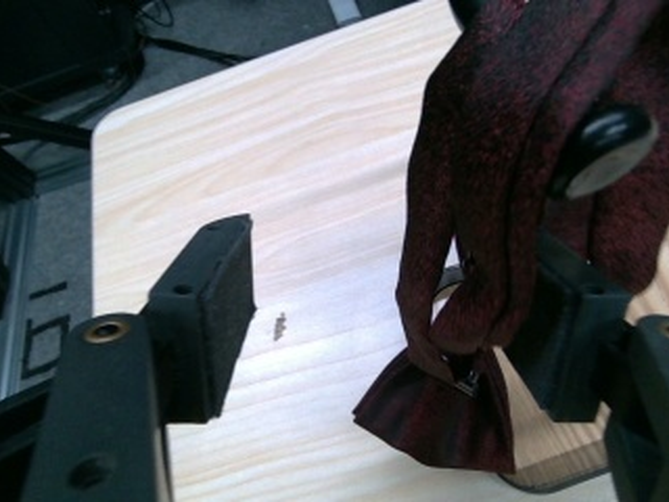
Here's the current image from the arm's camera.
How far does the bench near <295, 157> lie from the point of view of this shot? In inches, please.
11.8 in.
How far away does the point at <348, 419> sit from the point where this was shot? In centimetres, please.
22.1 cm.
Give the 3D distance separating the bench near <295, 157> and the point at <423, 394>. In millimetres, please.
172 mm.
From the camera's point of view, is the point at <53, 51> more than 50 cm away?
Yep.
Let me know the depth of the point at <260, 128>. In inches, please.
12.5 in.
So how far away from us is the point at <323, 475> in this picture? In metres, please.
0.211 m.
